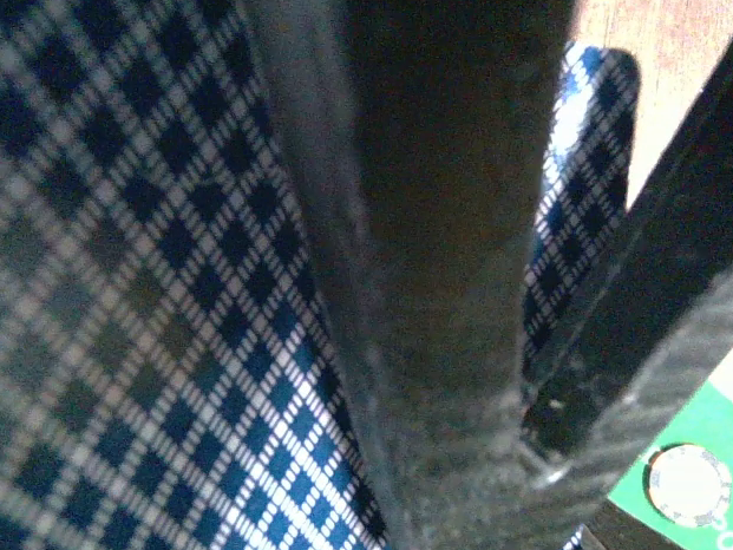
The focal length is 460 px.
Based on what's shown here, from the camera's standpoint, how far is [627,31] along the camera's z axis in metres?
0.258

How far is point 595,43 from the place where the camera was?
26.0 centimetres

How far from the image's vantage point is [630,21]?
25.9 cm

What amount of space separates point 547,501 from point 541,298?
0.023m

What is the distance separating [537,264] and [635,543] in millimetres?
35

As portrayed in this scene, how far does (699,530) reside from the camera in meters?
0.229

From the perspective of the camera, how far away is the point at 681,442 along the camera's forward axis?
0.233 meters

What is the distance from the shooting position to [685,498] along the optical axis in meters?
0.228

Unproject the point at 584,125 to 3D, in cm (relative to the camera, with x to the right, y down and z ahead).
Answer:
(2.3, -1.6, 4.9)

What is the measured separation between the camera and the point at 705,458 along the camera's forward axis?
22.9 centimetres

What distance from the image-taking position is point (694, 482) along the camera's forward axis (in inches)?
8.98

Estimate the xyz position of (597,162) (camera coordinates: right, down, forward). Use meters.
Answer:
(0.026, -0.013, 0.051)

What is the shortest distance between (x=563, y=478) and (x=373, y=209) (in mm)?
36

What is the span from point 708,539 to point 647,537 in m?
0.245

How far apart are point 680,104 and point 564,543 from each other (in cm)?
27.9

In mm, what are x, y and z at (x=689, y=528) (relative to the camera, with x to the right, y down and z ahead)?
(164, 128, 229)

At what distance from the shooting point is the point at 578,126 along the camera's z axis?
49 mm
